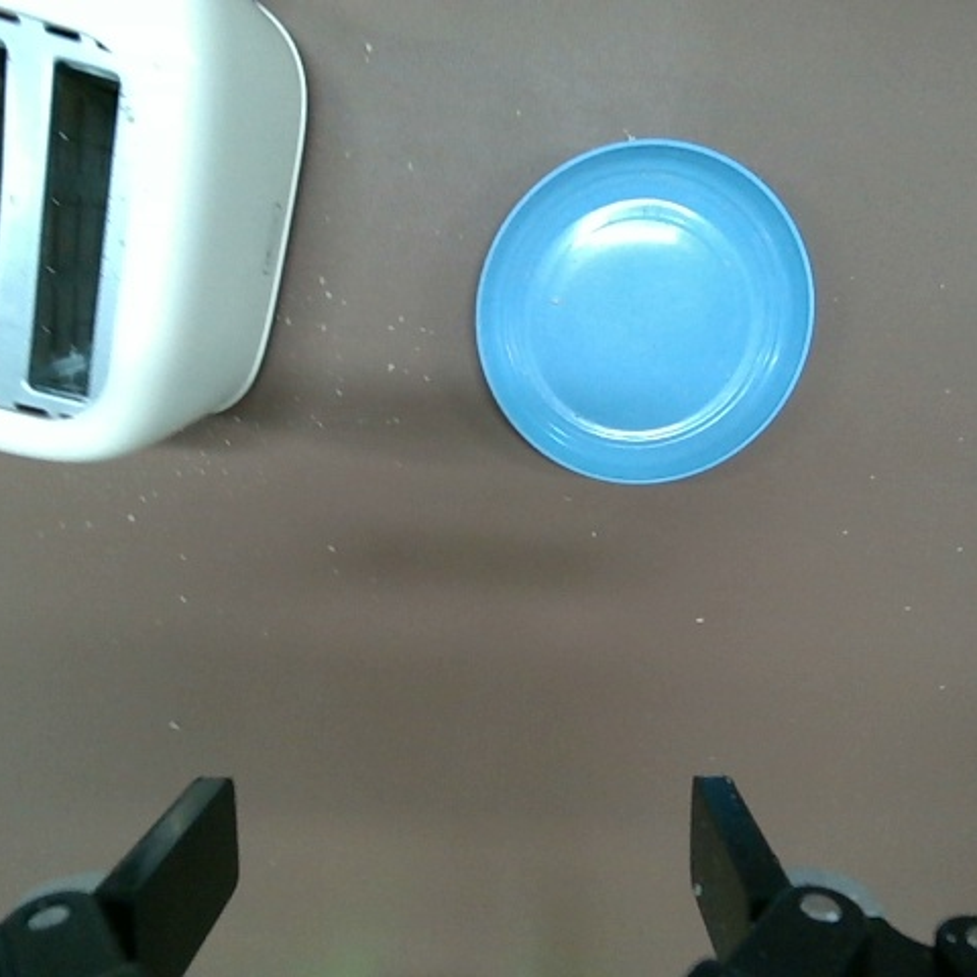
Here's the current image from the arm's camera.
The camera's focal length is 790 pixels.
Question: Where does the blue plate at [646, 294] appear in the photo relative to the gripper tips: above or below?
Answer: above

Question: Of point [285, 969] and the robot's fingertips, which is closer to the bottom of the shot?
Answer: point [285, 969]

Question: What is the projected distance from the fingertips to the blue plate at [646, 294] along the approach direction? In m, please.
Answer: about 0.327 m

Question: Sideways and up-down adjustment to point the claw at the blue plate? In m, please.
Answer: right: 0.088 m, up: 0.157 m

